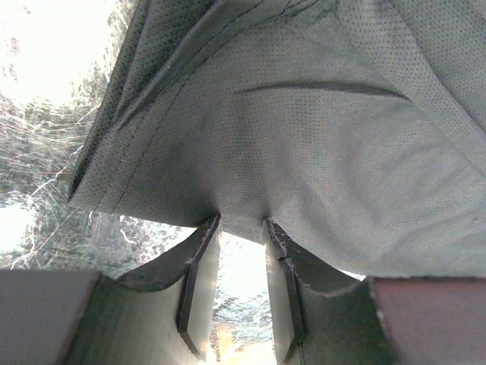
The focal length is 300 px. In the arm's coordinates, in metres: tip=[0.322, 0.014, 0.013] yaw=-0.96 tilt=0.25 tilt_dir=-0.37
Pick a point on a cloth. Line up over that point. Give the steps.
Cloth: pixel (304, 137)
Spot straight below the gripper: (240, 222)
Offset right in the image ≈ 0.030 m
Offset up in the image ≈ 0.044 m
Image right, in the arm's axes = (cos(yaw), sin(yaw)) = (cos(-0.96), sin(-0.96)) = (0.574, -0.819)
Image up, in the arm's axes = (-sin(yaw), cos(yaw)) = (0.819, 0.574)
Move = offset right × image right + offset up × image up = 0.030 × (0.574, -0.819) + 0.044 × (0.819, 0.574) = (0.053, 0.001) m
Goal = tip + move = (0.322, 0.014) + (0.053, 0.001) = (0.375, 0.015) m
Distance to move = √(0.053² + 0.001²) = 0.053 m
Lined up already (within 0.02 m)? 0.053 ≥ 0.02, so no
